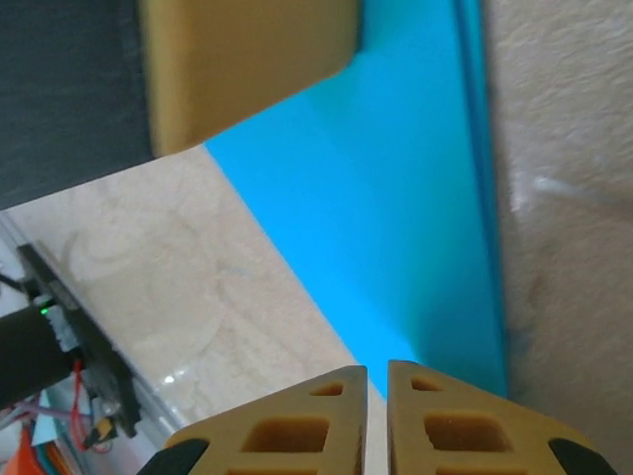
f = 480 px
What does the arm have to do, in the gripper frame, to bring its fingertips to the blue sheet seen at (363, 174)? 0.003m to the left; 0.035m up; 0.021m forward
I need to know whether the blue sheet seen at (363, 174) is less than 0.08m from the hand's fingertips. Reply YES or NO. YES
